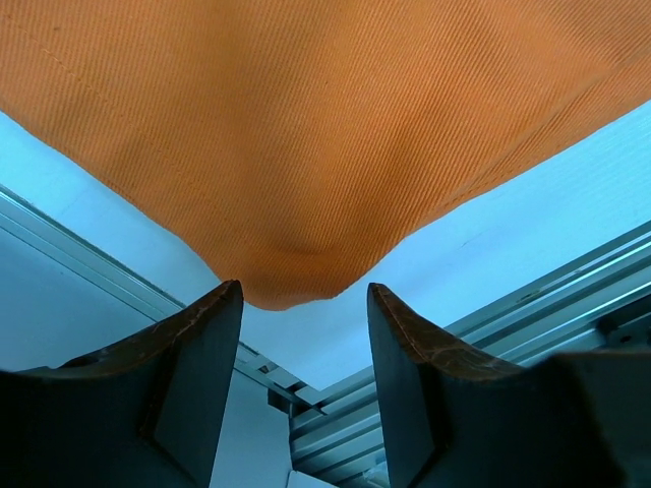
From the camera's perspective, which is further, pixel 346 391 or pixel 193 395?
pixel 346 391

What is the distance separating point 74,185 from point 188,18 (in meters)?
0.08

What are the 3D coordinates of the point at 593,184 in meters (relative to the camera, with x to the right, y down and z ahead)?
(0.120, -0.028, 0.172)

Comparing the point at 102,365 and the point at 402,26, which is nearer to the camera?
the point at 102,365

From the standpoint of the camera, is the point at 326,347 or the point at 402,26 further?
the point at 326,347

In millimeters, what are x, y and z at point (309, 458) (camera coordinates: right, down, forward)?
(-6, 164, 310)

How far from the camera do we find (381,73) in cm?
13.2

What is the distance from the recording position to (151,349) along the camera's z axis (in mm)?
84

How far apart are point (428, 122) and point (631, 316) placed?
18.6 cm

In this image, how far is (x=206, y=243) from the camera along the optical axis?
16.2cm

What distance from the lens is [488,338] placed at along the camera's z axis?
255mm

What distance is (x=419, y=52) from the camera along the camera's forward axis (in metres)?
0.13

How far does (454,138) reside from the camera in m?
0.15

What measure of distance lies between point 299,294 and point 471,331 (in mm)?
132

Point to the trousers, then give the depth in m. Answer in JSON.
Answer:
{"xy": [305, 132], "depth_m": 0.141}

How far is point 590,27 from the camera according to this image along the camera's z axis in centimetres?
12.8

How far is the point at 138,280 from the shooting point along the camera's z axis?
214mm

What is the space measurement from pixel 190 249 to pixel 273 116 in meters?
0.07
